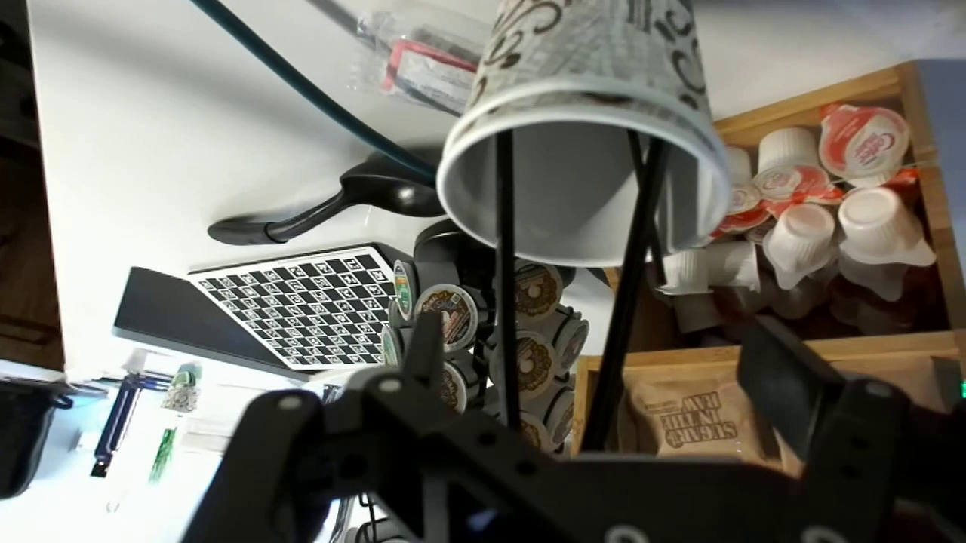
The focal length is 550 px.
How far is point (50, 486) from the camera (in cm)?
235.4
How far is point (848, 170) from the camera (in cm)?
26.3
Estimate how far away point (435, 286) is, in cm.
41.4
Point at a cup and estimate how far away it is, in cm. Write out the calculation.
Location: (596, 59)
Edges: (449, 133), (716, 133)
Size in pixels = 716 - 449 = 267 px
Actual size ≈ 7.4 cm
Depth = focal length · actual size / size in pixels = 550 · 7.4 / 267 = 15.2 cm
